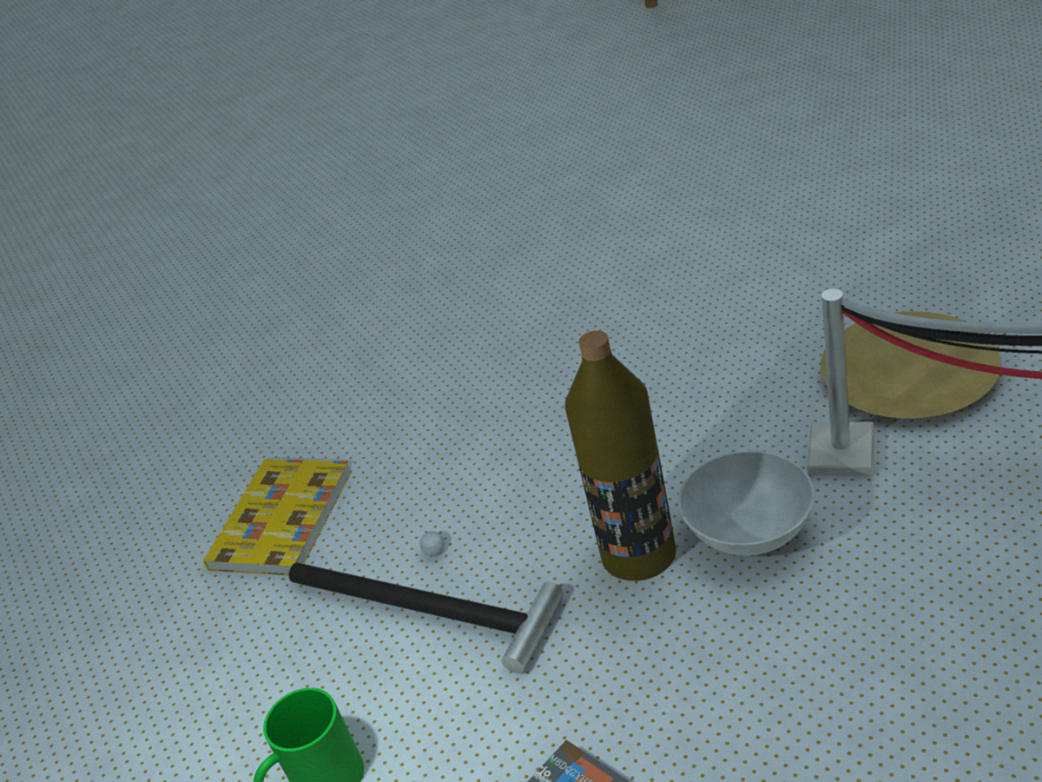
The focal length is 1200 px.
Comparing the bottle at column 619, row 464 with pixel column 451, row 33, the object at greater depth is pixel column 451, row 33.
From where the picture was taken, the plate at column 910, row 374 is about 154 cm away.
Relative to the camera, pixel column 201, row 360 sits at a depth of 192 cm.
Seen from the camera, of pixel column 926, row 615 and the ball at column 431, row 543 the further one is the ball at column 431, row 543.
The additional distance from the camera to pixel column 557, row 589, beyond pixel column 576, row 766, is 18 cm.
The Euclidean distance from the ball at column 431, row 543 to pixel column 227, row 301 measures 79 cm.
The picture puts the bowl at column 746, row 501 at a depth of 142 cm.
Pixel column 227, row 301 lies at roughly 205 cm from the camera.
